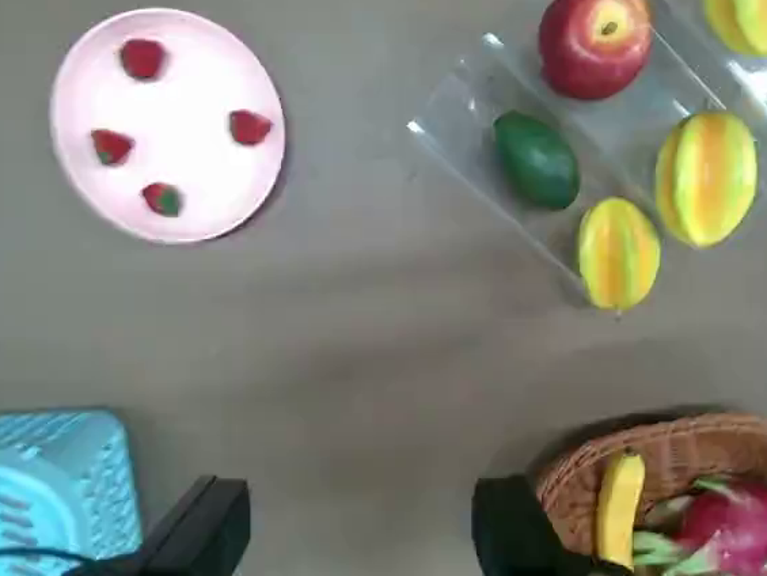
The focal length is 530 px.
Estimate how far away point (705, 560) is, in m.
0.554
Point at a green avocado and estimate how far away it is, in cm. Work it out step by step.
Pixel: (538, 159)
Endpoints: (506, 113), (567, 205)
Apparent span = √((567 − 506)² + (205 − 113)²) = 110 px
Physical span ≈ 9.7 cm
Distance = focal length × physical span / apparent span = 530 × 9.7 / 110 = 46.7 cm
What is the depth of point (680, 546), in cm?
57.9
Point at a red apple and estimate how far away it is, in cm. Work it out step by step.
Pixel: (595, 30)
Endpoints: (539, 44), (649, 44)
Apparent span = 649 − 539 = 110 px
Physical span ≈ 7.4 cm
Distance = focal length × physical span / apparent span = 530 × 7.4 / 110 = 35.7 cm
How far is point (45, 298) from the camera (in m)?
0.515
